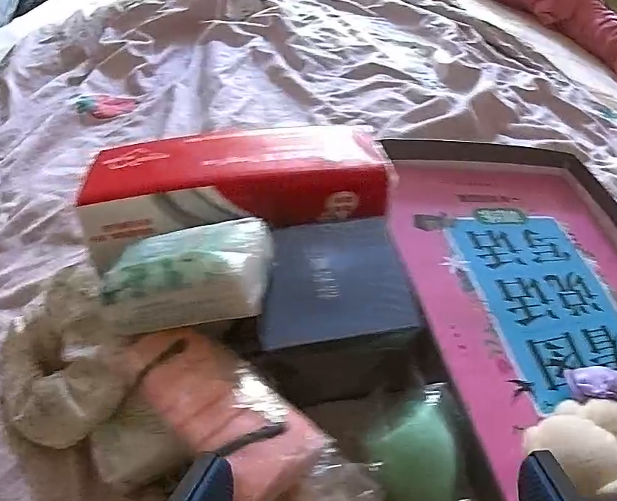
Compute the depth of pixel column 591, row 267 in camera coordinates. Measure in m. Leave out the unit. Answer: 0.316
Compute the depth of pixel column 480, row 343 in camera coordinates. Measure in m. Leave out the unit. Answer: 0.259
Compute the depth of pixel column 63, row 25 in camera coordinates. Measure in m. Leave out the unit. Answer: 0.581
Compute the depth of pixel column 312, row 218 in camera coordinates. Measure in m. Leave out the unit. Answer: 0.255
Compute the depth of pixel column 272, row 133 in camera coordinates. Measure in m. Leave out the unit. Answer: 0.279
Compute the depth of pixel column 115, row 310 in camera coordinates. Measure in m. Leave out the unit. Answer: 0.197
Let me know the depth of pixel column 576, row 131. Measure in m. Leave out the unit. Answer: 0.512
